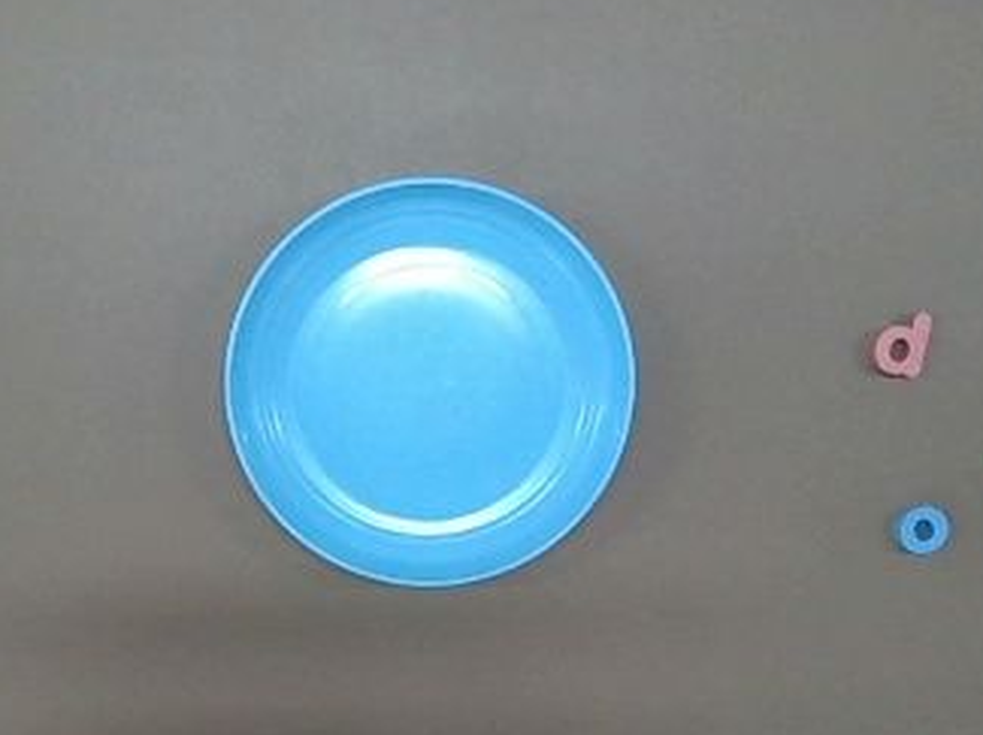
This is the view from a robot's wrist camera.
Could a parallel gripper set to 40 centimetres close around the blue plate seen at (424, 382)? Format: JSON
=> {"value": true}
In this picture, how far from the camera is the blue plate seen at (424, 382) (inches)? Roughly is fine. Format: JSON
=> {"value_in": 23}
